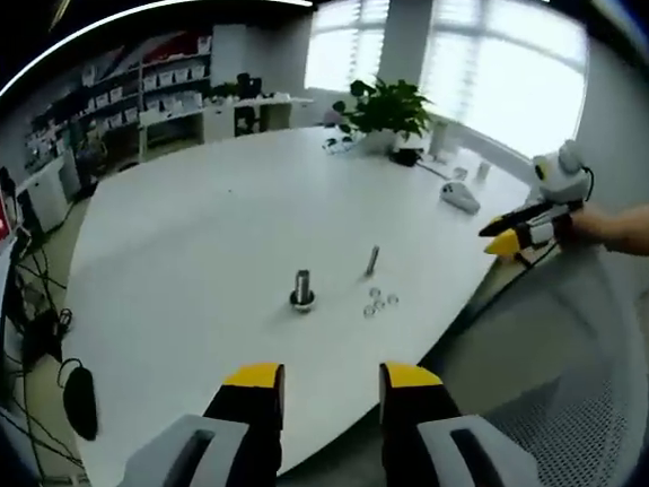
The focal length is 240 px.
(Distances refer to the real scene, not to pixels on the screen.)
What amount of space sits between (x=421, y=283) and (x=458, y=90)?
2.577 m

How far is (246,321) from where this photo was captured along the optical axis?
0.314m

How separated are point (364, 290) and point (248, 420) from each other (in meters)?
0.333

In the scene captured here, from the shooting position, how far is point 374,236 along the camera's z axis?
498mm

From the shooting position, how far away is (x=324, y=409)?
22.8cm

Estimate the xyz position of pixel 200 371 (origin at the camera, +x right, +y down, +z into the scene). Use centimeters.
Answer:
(-16.1, 16.0, 24.4)

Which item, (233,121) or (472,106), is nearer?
(472,106)

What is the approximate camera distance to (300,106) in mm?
3303

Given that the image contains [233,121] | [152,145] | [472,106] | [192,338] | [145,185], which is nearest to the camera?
[192,338]

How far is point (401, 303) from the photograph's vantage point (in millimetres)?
364

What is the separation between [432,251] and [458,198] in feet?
1.021

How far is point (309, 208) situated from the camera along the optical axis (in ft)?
1.859

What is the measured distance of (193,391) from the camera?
22.1 centimetres

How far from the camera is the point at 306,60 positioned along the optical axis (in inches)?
138.60

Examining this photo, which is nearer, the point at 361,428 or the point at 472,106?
the point at 361,428

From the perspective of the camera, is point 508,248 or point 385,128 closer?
point 508,248

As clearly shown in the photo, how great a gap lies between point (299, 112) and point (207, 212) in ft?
11.411

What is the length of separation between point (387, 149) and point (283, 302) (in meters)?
0.920

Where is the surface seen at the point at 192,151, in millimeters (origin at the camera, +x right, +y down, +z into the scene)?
(-600, -425, 914)

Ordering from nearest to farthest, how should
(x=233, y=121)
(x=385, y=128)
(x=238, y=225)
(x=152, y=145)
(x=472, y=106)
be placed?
1. (x=238, y=225)
2. (x=385, y=128)
3. (x=472, y=106)
4. (x=233, y=121)
5. (x=152, y=145)

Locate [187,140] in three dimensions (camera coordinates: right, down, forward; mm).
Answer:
(-2625, -2019, 3763)

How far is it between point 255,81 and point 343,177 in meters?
3.633

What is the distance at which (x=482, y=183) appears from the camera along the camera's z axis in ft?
3.179
